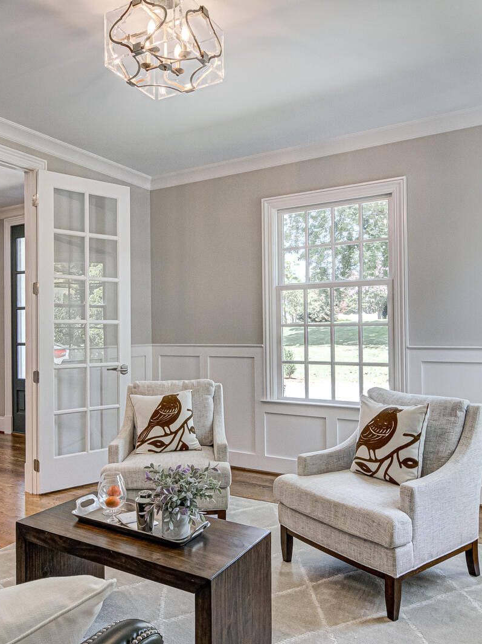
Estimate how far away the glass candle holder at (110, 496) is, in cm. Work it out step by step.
Edge pixels: (112, 471), (112, 517)
True size ≈ 18.9 cm
Size in pixels = 517 - 471 = 46 px
Focal length ≈ 520 px
Depth = focal length · true size / size in pixels = 520 · 18.9 / 46 = 213.7 cm
